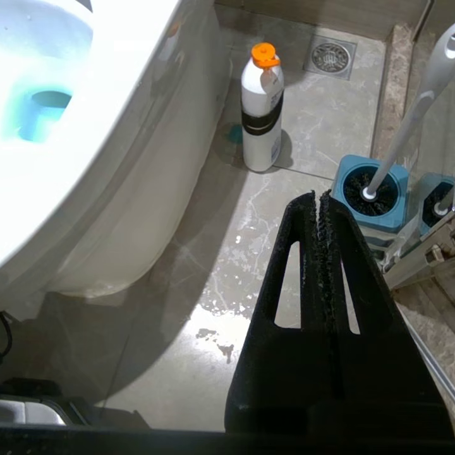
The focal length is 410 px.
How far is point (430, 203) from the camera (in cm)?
44.8
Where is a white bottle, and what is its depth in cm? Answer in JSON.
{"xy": [263, 76], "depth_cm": 51.4}
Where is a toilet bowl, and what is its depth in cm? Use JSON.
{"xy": [49, 98], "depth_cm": 53.0}
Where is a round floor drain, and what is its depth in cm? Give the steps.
Position in the image: (330, 54)
Edges: (311, 57), (349, 57)
Size in the image = 349 - 311 = 38 px
Real size: about 7.7 cm
Distance = focal length * real size / size in the image = 410 * 7.7 / 38 = 83.1 cm
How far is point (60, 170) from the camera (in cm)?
30.5
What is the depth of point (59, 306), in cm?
64.0
